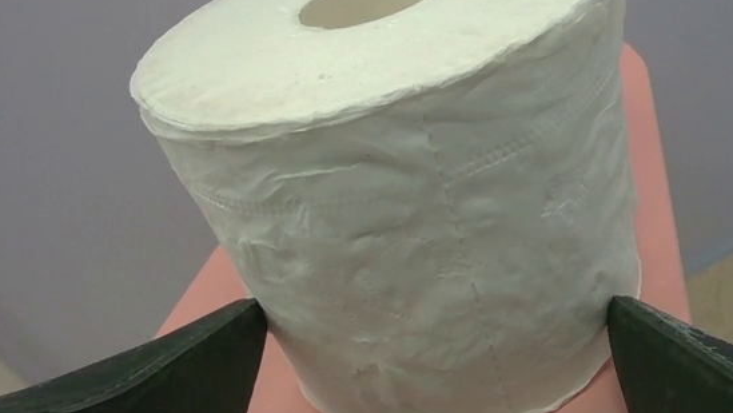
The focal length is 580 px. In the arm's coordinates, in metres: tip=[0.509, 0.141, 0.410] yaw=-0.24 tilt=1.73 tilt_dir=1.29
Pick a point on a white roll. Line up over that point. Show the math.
White roll: pixel (381, 98)
Where the gripper would land: (435, 302)
Error right in the picture ≈ 0.011 m (measured parallel to the ground, though from here the point appears left of the landing spot)
Error up in the picture ≈ -0.027 m (measured parallel to the ground, though from here the point appears above the landing spot)
Picture right, in the arm's axes = (cos(yaw), sin(yaw)) = (cos(-0.24), sin(-0.24)) = (0.971, -0.238)
Picture up, in the arm's axes = (-sin(yaw), cos(yaw)) = (0.238, 0.971)
Move = error right · picture right + error up · picture up = 0.011 · (0.971, -0.238) + (-0.027) · (0.238, 0.971) = (0.004, -0.029) m
New position = tip + move = (0.509, 0.141) + (0.004, -0.029) = (0.513, 0.112) m
Length of the move = √(0.004² + (-0.029)²) = 0.029 m
Lined up before the move (within 0.02 m)? 0.029 ≥ 0.02, so no
